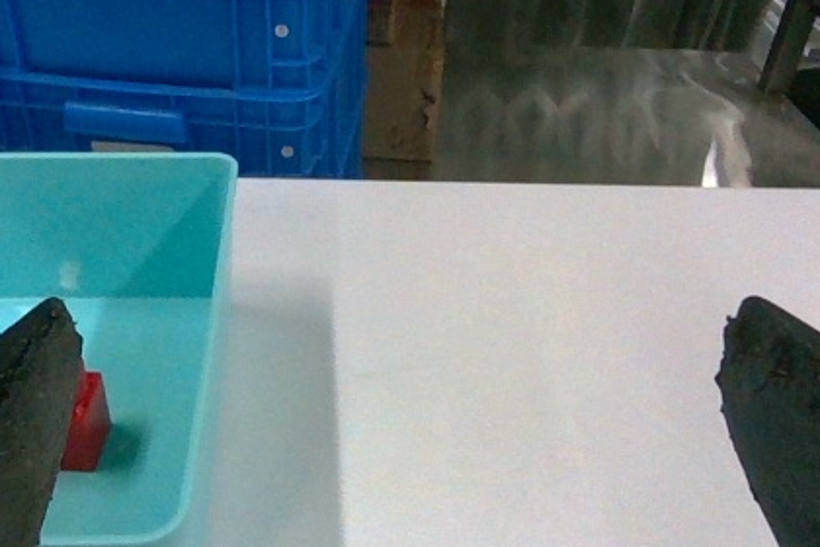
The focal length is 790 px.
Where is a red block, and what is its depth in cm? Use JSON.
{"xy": [88, 420], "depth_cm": 36.2}
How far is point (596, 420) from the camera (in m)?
0.412
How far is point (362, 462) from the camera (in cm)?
38.7
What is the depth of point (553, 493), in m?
0.375
